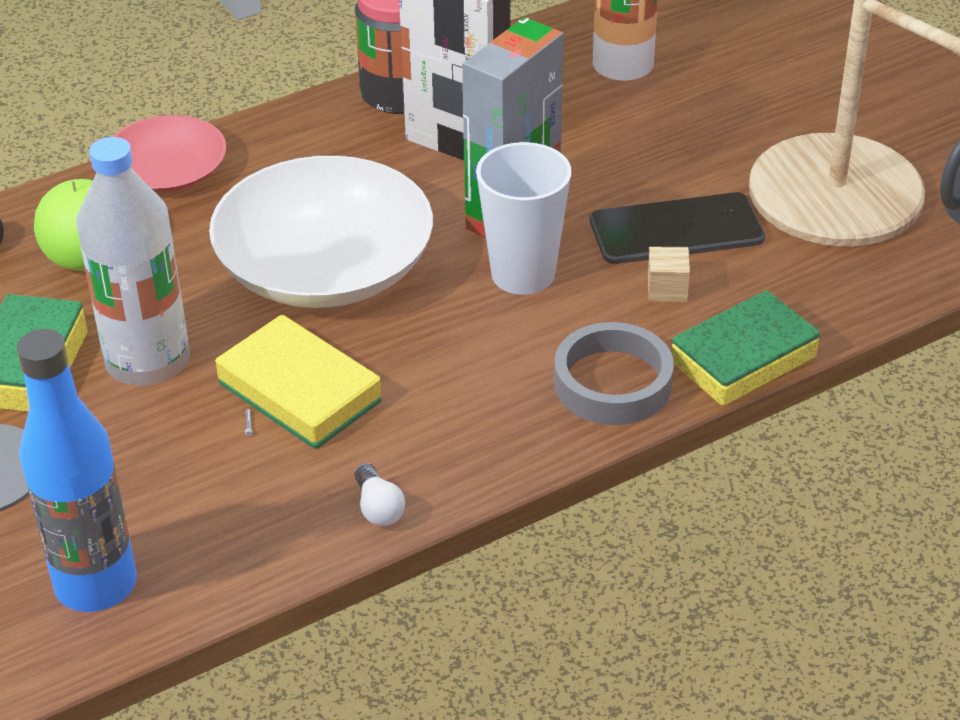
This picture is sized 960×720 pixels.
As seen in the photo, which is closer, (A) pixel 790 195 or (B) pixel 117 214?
(B) pixel 117 214

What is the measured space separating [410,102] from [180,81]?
1577 millimetres

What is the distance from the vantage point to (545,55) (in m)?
1.550

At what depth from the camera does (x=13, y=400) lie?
1.475 m

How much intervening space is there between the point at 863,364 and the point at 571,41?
0.510m

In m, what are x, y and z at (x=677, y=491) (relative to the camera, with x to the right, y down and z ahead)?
(0.263, 0.175, 2.486)

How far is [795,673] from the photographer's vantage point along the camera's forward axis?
226.3cm

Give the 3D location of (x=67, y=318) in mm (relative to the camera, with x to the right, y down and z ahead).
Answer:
(-335, -34, 1514)

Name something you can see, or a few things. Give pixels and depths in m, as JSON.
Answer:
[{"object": "sponge", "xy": [299, 381], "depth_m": 1.465}]

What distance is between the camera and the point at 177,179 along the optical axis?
1.697 meters

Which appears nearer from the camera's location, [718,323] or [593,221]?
[718,323]

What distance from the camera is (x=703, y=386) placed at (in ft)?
4.881

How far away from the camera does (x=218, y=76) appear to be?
321.3 cm

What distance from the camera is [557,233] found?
154.7 centimetres

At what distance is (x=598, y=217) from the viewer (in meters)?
1.643

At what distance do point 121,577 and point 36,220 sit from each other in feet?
1.278

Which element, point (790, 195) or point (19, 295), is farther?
point (790, 195)

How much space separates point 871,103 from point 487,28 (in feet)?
1.338
